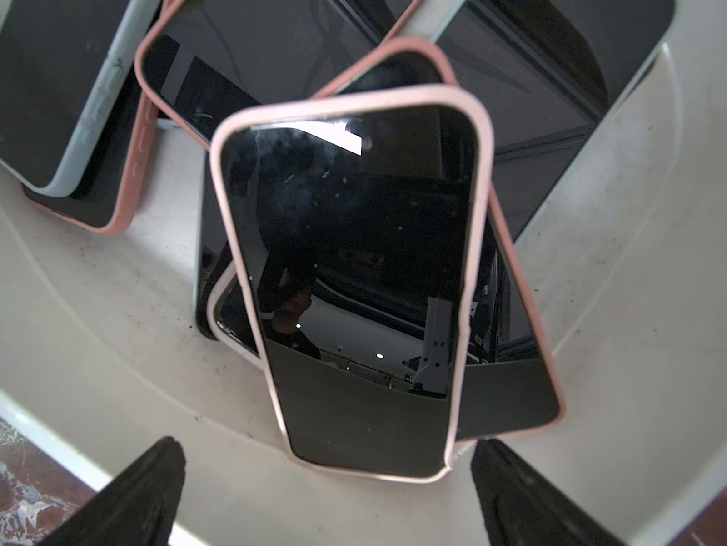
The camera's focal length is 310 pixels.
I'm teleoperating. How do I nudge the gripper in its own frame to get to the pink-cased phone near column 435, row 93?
1.0 in to the right, then 3.6 in up, then 0.8 in forward
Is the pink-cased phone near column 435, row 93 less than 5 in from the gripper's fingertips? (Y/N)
Y
